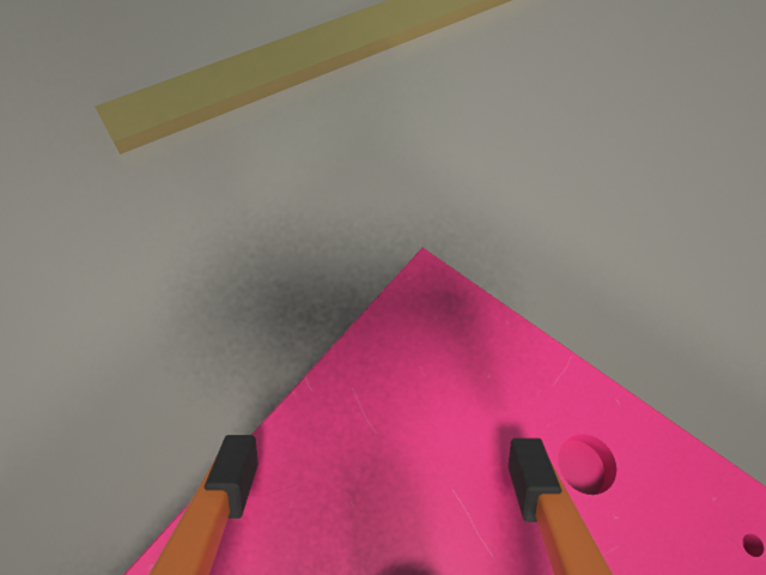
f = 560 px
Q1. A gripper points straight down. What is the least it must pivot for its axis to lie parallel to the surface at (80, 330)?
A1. 90°

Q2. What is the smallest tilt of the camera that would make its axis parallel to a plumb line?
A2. 27°

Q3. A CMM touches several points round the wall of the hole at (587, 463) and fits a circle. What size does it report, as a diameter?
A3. 0.5 inches

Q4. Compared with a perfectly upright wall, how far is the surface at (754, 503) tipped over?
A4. 90°

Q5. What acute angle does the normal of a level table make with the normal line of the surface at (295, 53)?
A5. 0°

